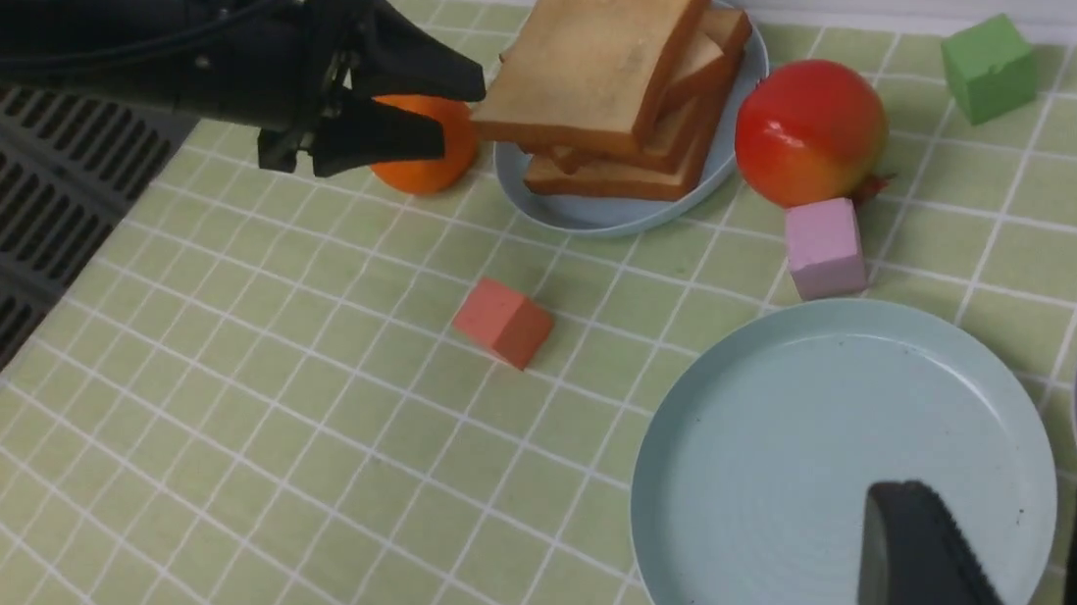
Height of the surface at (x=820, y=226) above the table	3.6 centimeters.
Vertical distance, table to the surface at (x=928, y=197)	0.0 centimeters.
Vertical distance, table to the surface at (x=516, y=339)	2.0 centimeters.
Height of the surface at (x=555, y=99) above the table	7.1 centimeters.
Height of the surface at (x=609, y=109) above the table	7.1 centimeters.
